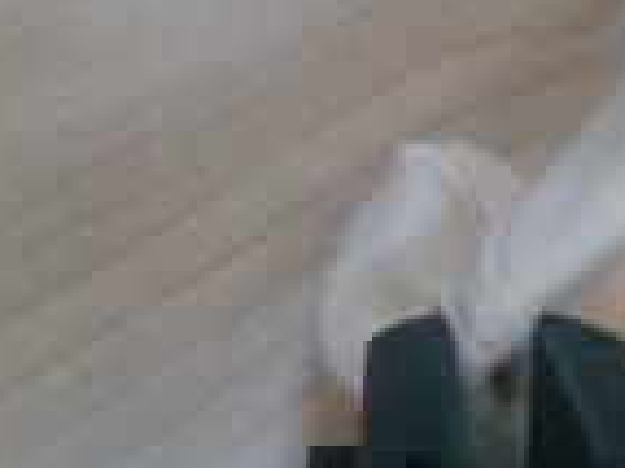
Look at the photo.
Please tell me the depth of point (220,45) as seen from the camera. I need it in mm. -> 189 millimeters
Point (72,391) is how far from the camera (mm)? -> 146 millimeters
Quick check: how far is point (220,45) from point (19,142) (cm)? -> 4.2 centimeters
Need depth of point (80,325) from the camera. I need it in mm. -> 153 millimeters
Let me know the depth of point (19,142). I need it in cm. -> 17.3 centimeters
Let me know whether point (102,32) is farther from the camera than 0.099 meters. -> yes
